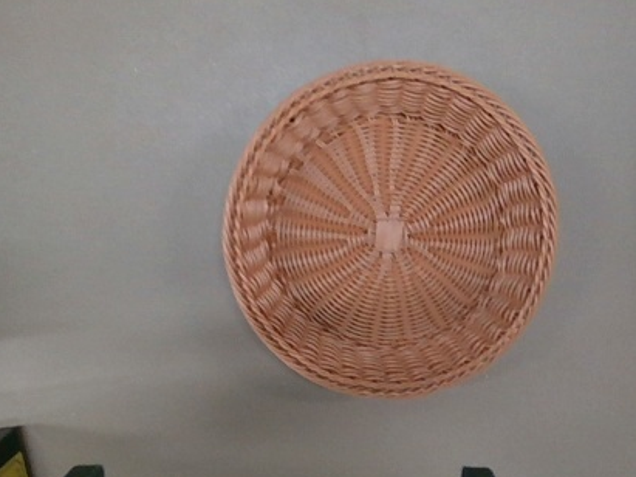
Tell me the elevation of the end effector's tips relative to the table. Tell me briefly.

The tips are 0.425m up.

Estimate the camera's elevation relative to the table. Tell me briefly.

The camera is at 0.578m.

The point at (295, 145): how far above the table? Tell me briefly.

Its height is 0.026m.

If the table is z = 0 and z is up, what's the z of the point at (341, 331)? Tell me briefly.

It's 0.016m up.

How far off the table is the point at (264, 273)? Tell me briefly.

Its height is 0.028m.

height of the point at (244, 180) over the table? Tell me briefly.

Its height is 0.055m.

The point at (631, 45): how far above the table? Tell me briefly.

It's 0.000m up.

